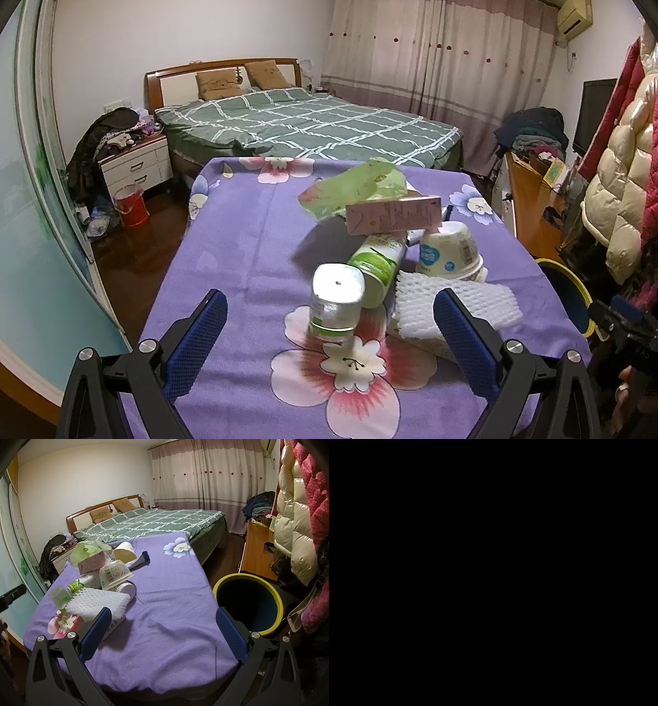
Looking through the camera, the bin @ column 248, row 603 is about 0.379 meters away.
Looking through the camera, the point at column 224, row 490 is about 2.077 meters away.
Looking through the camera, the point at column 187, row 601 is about 0.256 meters away.
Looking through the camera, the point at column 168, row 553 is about 0.442 meters away.
